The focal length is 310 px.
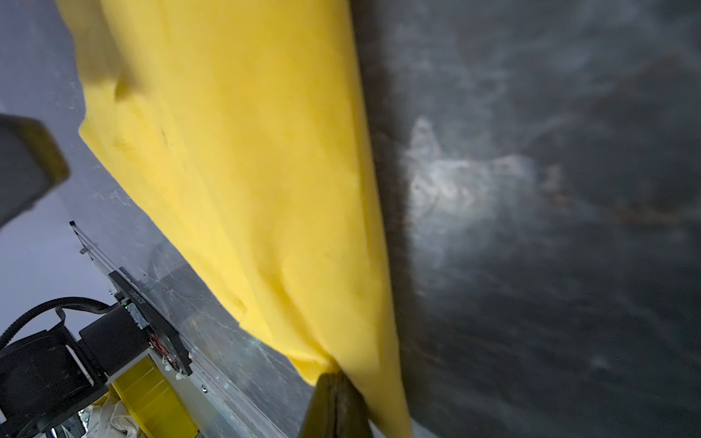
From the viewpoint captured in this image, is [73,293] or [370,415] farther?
[73,293]

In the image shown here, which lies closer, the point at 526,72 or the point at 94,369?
the point at 526,72

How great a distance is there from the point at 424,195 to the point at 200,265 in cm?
10.8

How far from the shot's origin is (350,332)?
7.1 centimetres

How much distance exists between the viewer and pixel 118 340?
33.6 cm

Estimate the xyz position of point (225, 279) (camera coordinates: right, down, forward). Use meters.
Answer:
(-0.047, 0.021, 0.113)

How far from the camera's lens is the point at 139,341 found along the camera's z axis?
0.35 m

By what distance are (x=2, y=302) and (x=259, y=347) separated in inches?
25.48

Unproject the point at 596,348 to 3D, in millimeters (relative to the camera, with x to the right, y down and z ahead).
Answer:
(37, 18, 48)

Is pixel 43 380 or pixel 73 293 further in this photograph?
pixel 73 293

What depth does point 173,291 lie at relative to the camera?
225mm

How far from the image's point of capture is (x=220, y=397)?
0.31 meters

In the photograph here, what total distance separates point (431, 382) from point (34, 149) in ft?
0.35

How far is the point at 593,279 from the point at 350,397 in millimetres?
61

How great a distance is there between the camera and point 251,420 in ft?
0.82

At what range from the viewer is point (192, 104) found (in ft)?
0.20

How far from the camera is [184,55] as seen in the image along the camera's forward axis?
0.05 m

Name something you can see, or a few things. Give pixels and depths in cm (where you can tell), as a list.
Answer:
- napkin [247,142]
- bench [555,236]: 4.4 cm
